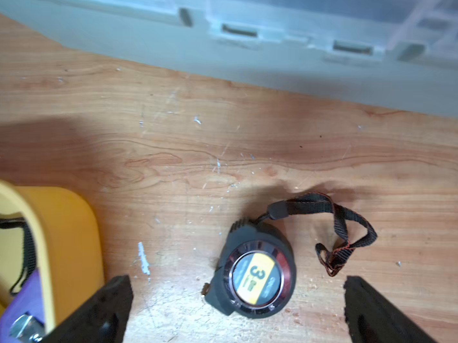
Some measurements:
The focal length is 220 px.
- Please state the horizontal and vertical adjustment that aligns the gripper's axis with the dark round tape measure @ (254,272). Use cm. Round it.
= right: 1 / down: 4
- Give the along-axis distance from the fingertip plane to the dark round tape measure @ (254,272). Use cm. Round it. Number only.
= 4
